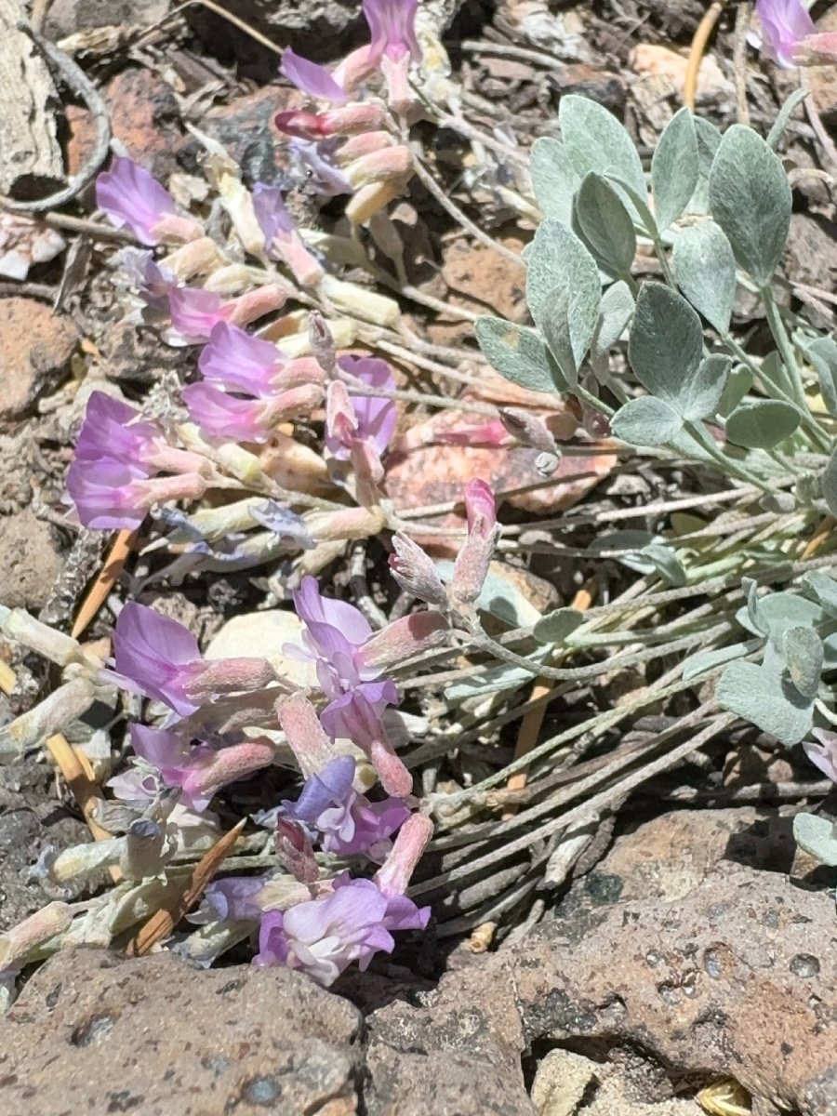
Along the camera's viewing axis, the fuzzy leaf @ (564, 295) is 7.0 inches out.
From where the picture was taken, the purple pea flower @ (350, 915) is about 7.1 inches away.
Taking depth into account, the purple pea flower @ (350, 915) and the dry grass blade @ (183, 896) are 1.2 inches apart.
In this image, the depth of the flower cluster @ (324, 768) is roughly 7.2 inches.
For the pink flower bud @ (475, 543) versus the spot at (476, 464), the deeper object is the spot at (476, 464).
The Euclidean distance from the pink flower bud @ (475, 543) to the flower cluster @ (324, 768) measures 1.2 inches.
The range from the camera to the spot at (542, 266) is 7.3 inches.
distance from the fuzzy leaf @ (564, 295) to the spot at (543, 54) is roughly 4.4 inches
